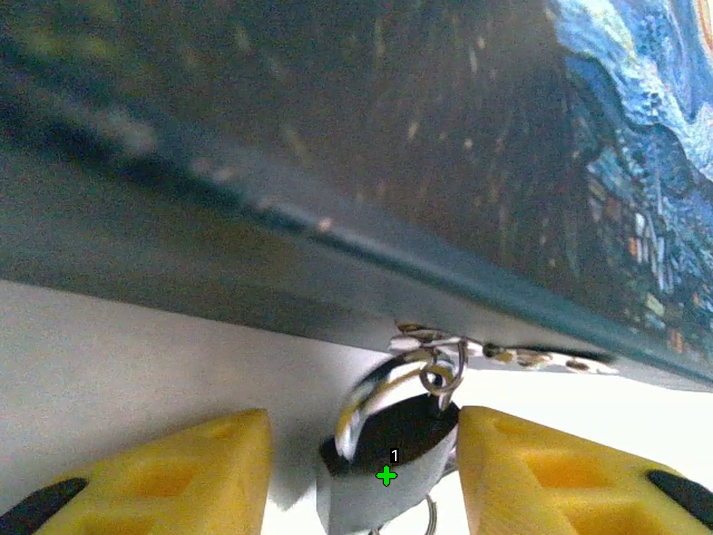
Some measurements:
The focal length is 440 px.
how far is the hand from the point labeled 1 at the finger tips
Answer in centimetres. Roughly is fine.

1 centimeter

